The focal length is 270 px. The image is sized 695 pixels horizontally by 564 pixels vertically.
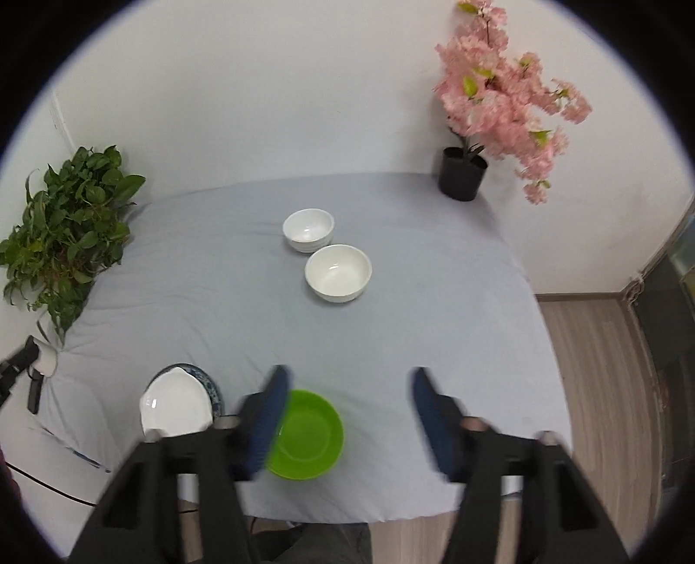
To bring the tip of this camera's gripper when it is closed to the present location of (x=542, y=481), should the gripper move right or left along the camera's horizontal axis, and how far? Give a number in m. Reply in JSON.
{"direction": "right", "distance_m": 0.051}

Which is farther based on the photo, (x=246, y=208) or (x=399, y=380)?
(x=246, y=208)

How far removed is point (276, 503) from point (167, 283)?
1.475 feet

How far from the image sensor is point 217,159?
0.564 metres

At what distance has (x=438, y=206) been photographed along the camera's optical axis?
1.935 ft

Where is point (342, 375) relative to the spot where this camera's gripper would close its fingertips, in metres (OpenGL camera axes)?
(-0.015, -0.075, -0.242)

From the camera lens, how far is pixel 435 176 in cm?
66.6

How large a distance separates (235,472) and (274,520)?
12.66 inches

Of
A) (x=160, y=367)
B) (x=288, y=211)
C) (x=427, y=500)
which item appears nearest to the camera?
(x=427, y=500)

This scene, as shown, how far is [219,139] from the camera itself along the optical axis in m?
0.518

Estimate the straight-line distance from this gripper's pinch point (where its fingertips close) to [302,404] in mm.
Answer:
221

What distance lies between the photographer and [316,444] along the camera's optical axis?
0.302m

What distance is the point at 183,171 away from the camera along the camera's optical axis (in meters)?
0.567

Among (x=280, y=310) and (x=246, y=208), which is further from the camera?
(x=246, y=208)

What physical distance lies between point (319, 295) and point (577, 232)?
114.9 cm

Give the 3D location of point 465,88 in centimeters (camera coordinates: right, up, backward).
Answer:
(18.2, 33.6, -30.0)

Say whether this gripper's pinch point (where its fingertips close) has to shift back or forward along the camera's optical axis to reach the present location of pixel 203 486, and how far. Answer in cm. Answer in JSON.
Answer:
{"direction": "back", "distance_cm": 8.4}

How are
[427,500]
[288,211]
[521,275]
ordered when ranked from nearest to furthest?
1. [427,500]
2. [521,275]
3. [288,211]

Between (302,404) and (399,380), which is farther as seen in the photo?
(399,380)

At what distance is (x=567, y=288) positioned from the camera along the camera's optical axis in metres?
1.193

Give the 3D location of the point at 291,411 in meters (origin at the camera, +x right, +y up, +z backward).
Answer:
(-0.079, -0.149, -0.322)

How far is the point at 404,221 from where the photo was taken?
551 mm

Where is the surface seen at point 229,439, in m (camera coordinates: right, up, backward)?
(-0.037, -0.043, -0.066)

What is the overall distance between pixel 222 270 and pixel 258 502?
0.406m

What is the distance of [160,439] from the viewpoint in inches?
2.39

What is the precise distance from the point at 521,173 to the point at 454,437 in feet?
2.369

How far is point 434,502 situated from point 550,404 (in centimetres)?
25.4
